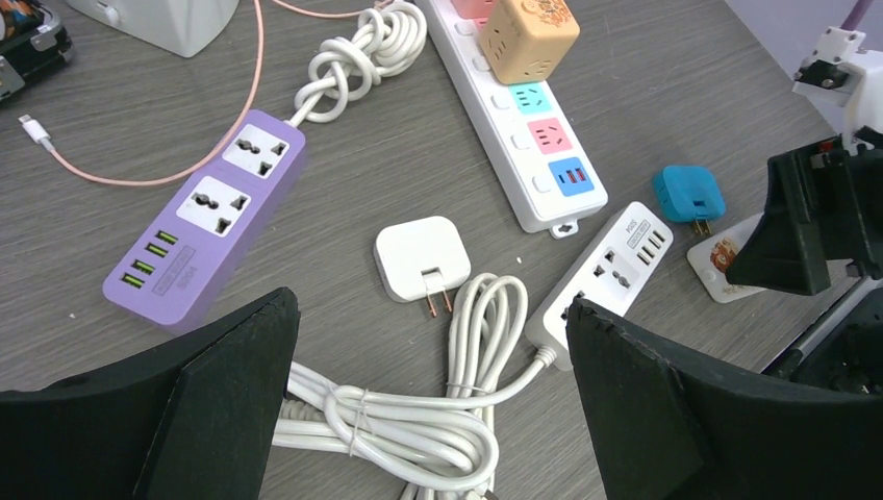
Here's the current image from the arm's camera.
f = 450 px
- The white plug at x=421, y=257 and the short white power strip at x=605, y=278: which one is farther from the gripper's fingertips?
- The short white power strip
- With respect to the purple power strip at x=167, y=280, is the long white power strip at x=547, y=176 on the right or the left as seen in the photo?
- Right
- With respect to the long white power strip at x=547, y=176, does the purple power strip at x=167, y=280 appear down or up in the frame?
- Down
